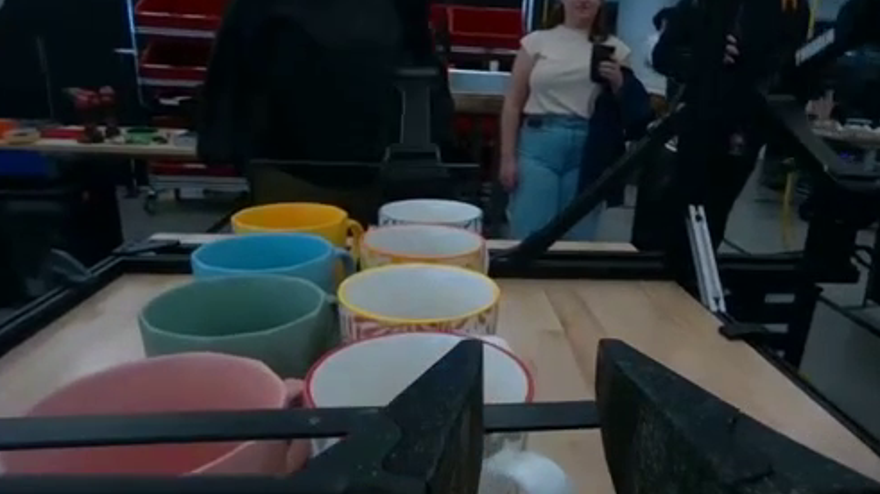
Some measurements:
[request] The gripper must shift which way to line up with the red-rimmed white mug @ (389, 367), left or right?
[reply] Left, as far as I can tell.
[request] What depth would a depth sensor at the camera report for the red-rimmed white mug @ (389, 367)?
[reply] I'd estimate 23.7 centimetres.
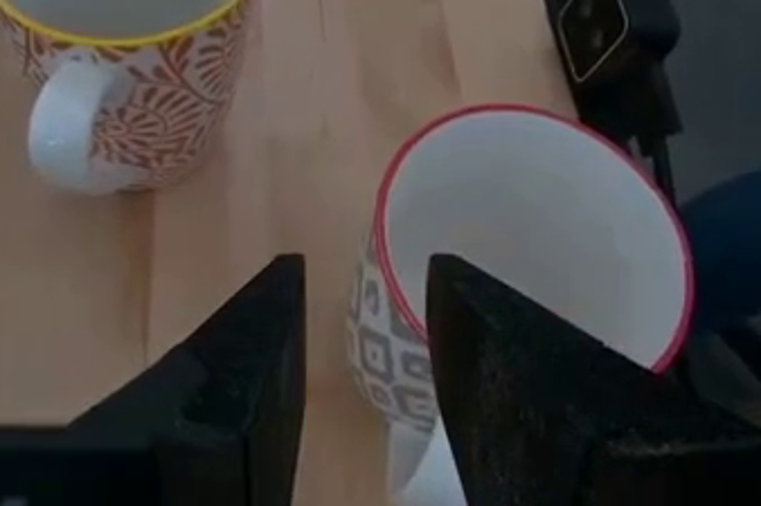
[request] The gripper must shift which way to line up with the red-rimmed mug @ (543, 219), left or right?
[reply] Right, as far as I can tell.
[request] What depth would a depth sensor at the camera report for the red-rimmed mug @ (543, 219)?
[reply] I'd estimate 20.9 centimetres.
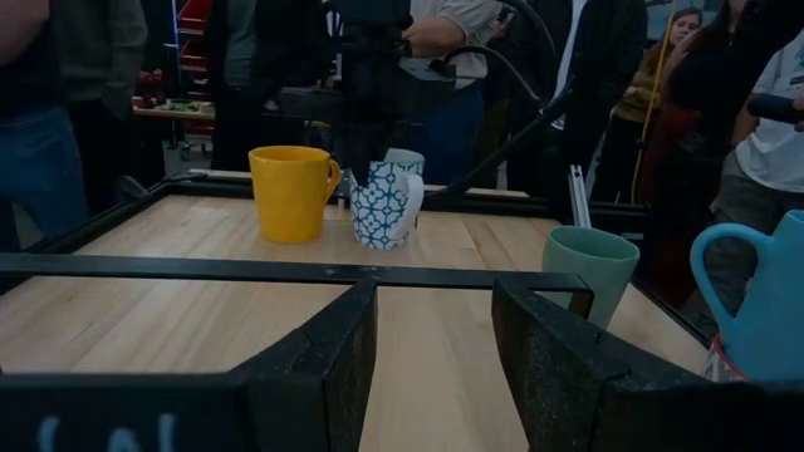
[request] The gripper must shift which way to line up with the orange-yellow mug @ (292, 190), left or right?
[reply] Left, as far as I can tell.
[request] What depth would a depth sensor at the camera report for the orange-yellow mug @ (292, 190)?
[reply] I'd estimate 48.1 centimetres.
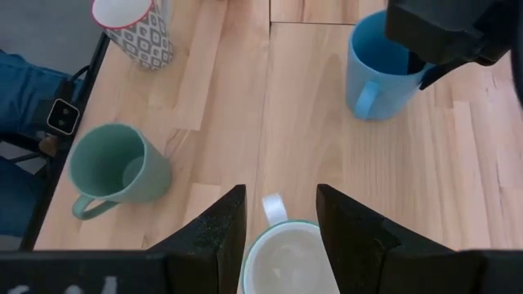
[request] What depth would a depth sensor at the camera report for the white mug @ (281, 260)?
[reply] I'd estimate 20.7 centimetres.
